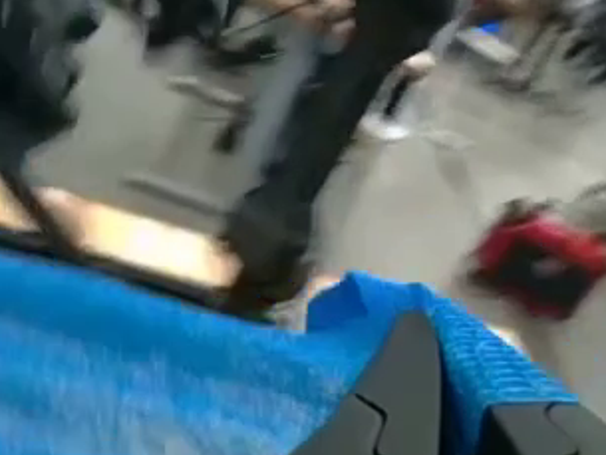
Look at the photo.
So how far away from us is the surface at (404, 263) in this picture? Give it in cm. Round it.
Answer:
266 cm.
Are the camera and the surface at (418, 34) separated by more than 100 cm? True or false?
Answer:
False.
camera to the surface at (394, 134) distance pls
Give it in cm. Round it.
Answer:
387 cm.
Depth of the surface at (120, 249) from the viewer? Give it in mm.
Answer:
735 mm.
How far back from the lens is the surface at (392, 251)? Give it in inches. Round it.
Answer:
106 in.
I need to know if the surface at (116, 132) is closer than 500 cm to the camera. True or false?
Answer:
True.
